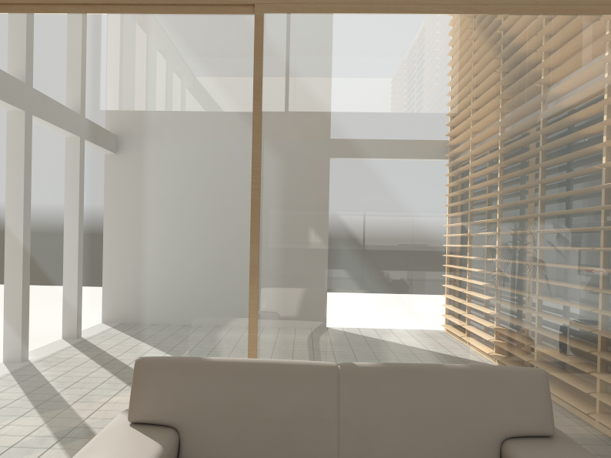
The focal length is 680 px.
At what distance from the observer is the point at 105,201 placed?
3.74m

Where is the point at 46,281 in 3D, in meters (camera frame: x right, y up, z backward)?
(-1.44, -0.29, -3.73)

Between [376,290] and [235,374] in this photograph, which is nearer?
[235,374]

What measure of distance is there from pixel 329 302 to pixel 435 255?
2.03ft

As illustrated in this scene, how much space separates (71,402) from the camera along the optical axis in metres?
3.72

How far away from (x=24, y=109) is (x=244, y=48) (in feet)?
4.17

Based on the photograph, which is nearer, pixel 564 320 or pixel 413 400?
pixel 413 400

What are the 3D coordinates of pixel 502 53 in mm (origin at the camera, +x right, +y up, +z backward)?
(1053, 937, -3737)

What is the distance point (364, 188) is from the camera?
12.2 feet

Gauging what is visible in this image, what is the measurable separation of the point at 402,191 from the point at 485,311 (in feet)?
2.58

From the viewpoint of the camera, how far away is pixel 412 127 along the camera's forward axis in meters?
3.73

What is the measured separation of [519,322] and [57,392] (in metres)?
2.56

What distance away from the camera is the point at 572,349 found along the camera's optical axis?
371 centimetres

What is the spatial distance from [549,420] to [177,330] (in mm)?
1944

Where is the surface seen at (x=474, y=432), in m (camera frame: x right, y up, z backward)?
(0.69, -0.83, -2.79)

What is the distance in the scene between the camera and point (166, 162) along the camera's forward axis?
3.75 meters

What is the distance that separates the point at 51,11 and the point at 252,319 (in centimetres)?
203

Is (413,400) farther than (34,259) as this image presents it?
No

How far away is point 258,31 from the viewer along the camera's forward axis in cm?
373

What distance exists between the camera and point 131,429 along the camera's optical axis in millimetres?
2736

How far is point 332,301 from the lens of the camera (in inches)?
146
